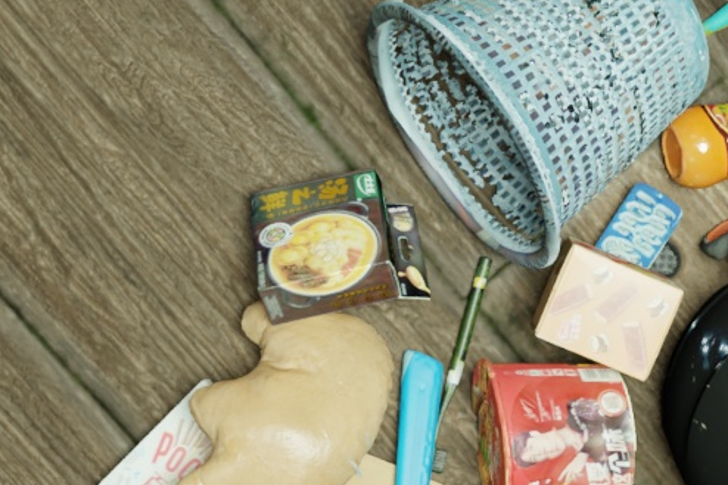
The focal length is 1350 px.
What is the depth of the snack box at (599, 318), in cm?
107.2
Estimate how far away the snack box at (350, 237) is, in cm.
106.1
